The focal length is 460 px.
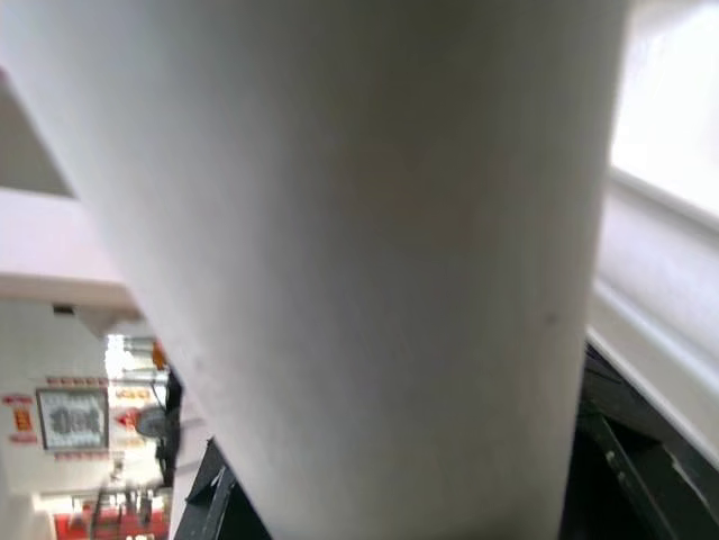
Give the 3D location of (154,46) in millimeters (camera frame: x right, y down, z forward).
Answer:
(-20, -21, 44)

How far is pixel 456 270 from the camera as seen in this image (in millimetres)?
50

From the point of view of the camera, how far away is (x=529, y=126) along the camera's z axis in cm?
4.8

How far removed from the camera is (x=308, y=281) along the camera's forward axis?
4.9 cm

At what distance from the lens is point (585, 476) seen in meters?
0.063

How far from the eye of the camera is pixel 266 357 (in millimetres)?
54

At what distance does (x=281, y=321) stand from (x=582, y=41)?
0.145ft

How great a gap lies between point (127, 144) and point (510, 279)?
0.147 feet

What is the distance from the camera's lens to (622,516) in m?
0.058

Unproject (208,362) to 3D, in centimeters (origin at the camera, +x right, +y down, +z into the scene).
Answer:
(-2.0, 1.3, 5.9)

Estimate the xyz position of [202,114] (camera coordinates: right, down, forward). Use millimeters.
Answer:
(-16, -15, 45)

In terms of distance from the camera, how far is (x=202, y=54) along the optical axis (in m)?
0.044

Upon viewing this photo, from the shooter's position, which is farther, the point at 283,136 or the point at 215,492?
the point at 215,492

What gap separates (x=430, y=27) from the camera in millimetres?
42

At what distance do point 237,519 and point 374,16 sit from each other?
0.065 meters

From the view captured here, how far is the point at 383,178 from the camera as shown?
0.045 m

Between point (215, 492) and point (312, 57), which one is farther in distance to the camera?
point (215, 492)

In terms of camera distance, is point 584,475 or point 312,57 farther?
point 584,475

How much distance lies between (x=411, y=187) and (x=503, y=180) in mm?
10

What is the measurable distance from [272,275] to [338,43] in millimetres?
24
